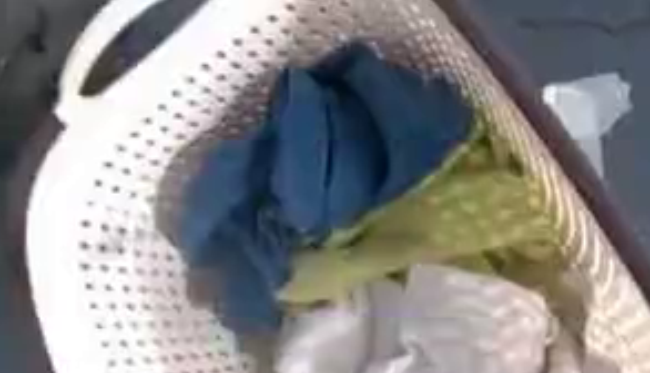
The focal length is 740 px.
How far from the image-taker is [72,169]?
2.039 feet

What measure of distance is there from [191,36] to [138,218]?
0.20 m

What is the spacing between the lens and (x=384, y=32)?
607 millimetres

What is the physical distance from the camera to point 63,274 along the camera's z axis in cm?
63.4

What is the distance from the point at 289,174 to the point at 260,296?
188mm

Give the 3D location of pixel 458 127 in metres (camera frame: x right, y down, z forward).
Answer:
(0.111, -0.048, 0.616)

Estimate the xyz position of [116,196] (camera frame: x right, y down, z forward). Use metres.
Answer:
(-0.191, 0.010, 0.670)

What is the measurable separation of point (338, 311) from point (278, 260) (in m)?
0.09

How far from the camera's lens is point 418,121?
2.027 feet

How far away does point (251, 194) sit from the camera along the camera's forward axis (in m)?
0.63

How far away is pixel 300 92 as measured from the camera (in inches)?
23.98

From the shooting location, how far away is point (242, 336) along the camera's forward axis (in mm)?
770

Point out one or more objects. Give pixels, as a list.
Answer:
- basket (118, 23)

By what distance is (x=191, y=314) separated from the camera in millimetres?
745

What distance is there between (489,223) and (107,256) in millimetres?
348
